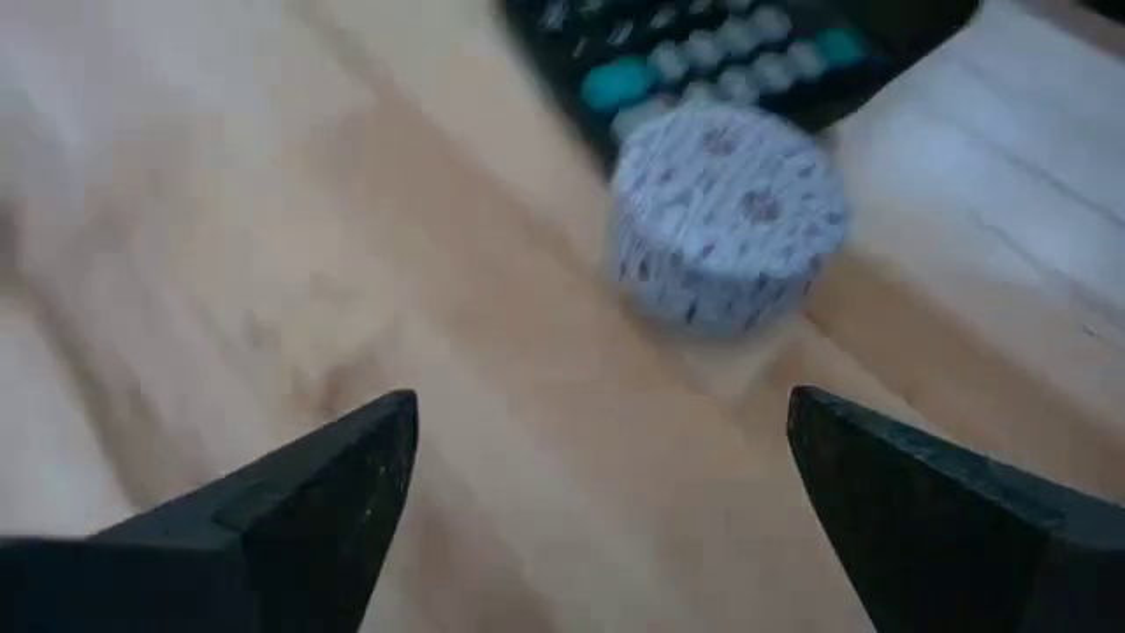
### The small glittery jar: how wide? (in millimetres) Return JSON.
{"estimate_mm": 58}

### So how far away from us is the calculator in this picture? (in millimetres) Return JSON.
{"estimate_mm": 184}

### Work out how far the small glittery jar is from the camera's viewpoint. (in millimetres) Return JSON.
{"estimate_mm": 143}

